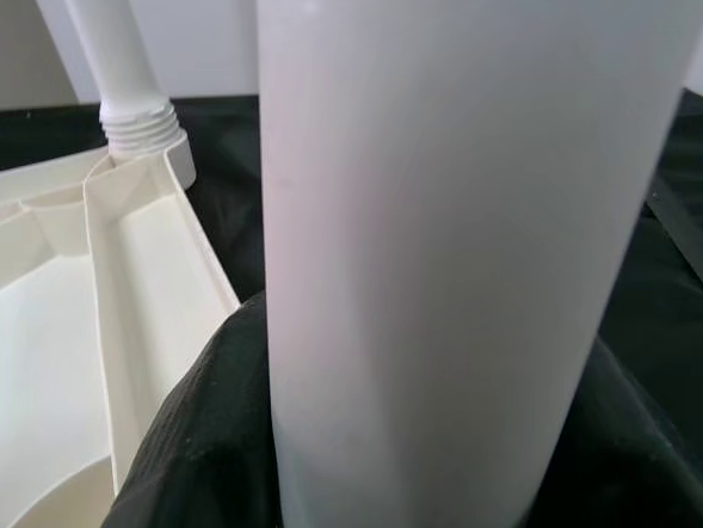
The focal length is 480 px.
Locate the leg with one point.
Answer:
[442, 215]

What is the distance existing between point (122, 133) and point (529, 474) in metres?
0.321

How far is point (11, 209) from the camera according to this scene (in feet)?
0.956

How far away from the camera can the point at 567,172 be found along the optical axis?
0.159ft

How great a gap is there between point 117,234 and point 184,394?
258 mm

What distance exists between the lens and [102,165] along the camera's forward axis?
0.315m

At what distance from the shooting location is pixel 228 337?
67 millimetres

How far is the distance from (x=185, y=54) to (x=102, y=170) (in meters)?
0.233

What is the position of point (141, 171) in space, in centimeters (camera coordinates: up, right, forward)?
(6.0, -13.6, 30.8)

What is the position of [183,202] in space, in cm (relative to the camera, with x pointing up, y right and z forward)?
(3.6, -9.8, 27.7)

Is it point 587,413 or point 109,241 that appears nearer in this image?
point 587,413

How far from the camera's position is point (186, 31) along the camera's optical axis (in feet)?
1.558

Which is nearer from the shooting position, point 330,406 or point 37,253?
point 330,406

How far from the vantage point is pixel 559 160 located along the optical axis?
1.87 inches

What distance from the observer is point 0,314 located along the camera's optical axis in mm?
239

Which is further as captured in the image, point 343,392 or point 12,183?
point 12,183

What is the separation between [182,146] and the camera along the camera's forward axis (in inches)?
12.69

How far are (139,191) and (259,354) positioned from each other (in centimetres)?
28.3
